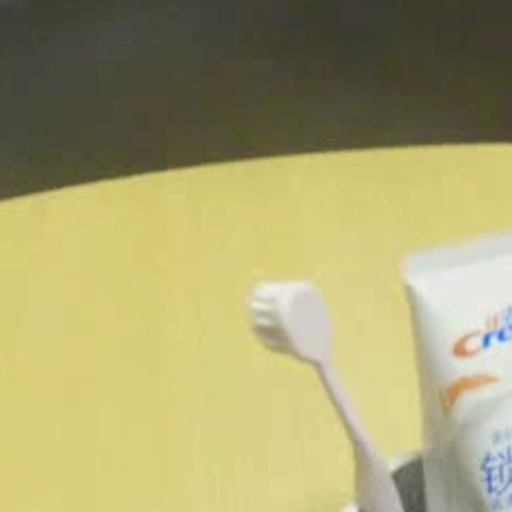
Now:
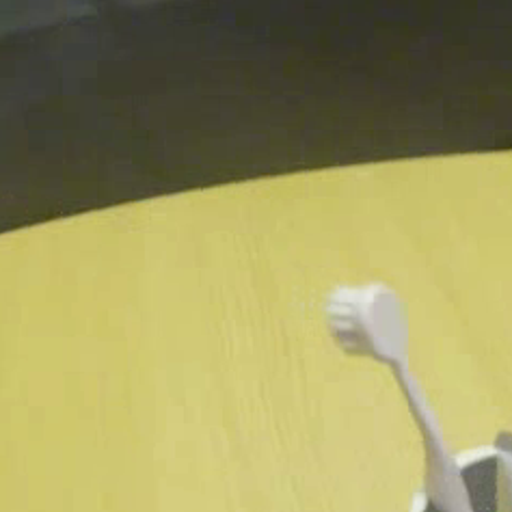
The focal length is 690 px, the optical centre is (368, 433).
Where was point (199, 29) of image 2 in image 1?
out of view
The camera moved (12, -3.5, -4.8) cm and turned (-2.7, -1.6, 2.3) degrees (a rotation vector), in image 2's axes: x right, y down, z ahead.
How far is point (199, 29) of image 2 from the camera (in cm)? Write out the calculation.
In image 1: out of view, so can't triangulate
Estimated depth ≈ 41.2 cm
